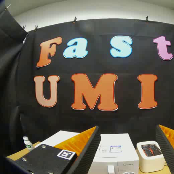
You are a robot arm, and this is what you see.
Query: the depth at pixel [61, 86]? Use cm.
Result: 86.3 cm
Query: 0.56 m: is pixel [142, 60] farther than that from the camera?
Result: Yes
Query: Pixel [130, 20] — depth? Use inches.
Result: 32.0 in
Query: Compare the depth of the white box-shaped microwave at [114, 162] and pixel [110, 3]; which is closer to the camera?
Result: The white box-shaped microwave at [114, 162]
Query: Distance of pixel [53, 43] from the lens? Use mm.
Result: 957 mm
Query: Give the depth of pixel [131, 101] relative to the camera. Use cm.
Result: 71.7 cm
